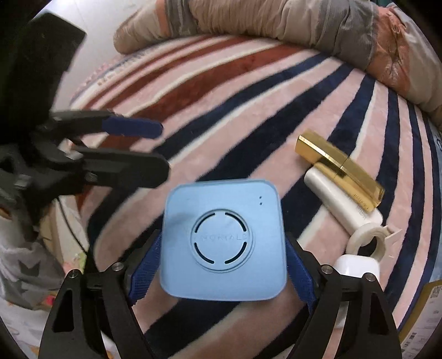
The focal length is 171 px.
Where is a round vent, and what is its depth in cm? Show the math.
Location: (224, 243)
Edges: (192, 252), (249, 228)
Size in pixels = sqrt((249 - 192)**2 + (252 - 228)**2) = 62 px
Actual size ~ 3.7 cm
Distance from the camera = focal length * actual size / size in pixels = 171 * 3.7 / 62 = 10.2 cm
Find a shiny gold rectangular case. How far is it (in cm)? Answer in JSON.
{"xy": [340, 168], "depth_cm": 10.6}
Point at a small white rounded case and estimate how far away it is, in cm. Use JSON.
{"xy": [356, 265], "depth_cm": 7.8}
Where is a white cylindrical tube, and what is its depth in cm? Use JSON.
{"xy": [343, 204], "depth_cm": 10.8}
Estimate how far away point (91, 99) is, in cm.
33.9
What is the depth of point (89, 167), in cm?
6.2
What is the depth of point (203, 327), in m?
0.095
